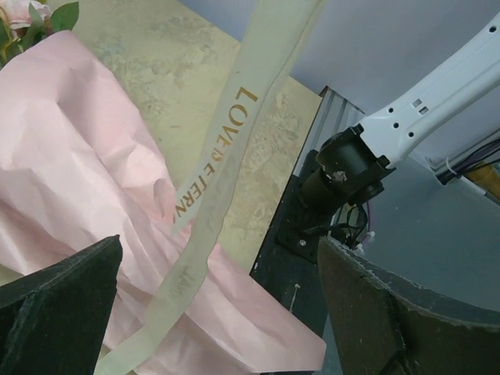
**What's the approach distance from the fingertips to the pink paper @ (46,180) in m?**
Around 0.092 m

**In which direction and by how much should the end effector translate sideways to align with the pink paper in m?**
Left: 0.135 m

